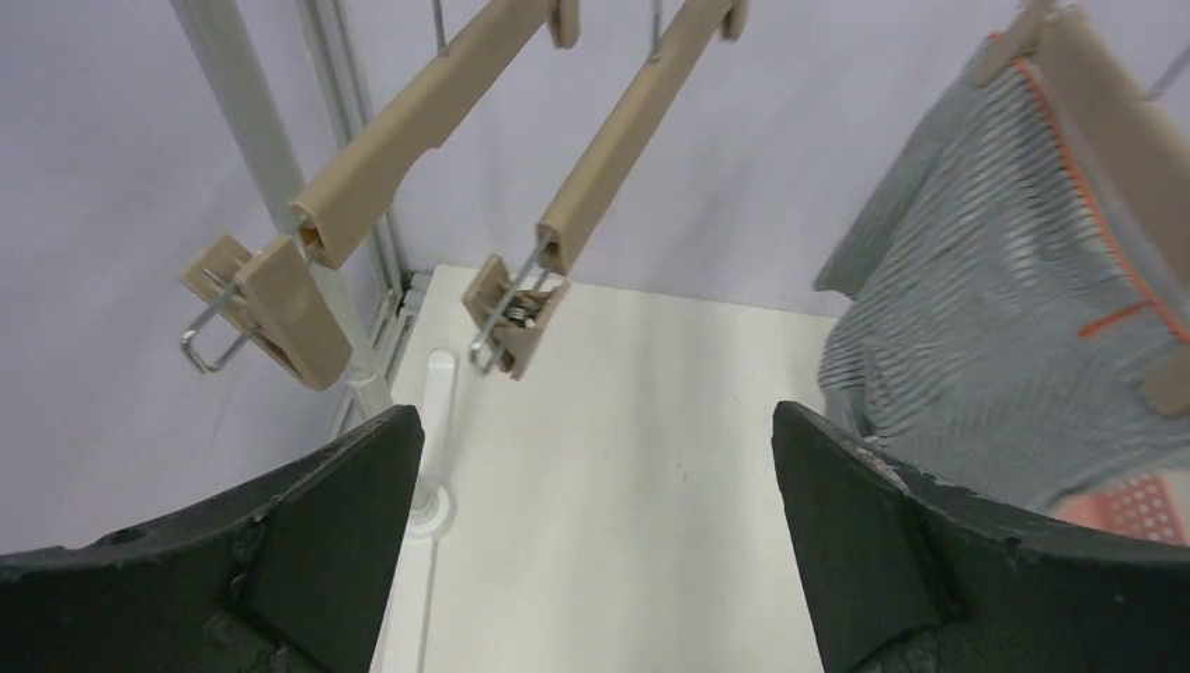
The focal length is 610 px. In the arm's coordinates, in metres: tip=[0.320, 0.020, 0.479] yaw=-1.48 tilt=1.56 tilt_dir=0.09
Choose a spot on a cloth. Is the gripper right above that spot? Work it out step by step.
Cloth: pixel (968, 234)
Going straight down, the gripper lands: below the image
Gap right in the image ≈ 0.250 m
Gap up in the image ≈ 0.219 m
Image right, in the arm's axes = (cos(yaw), sin(yaw)) = (cos(-1.48), sin(-1.48)) = (0.091, -0.996)
Image up, in the arm's axes = (-sin(yaw), cos(yaw)) = (0.996, 0.091)
Move = gap right · image right + gap up · image up = 0.250 · (0.091, -0.996) + 0.219 · (0.996, 0.091) = (0.241, -0.229) m
Target = tip + move = (0.320, 0.020) + (0.241, -0.229) = (0.561, -0.209) m
Distance to move = √(0.241² + (-0.229)²) = 0.332 m
Lined up (within 0.02 m)? 0.332 ≥ 0.02, so no
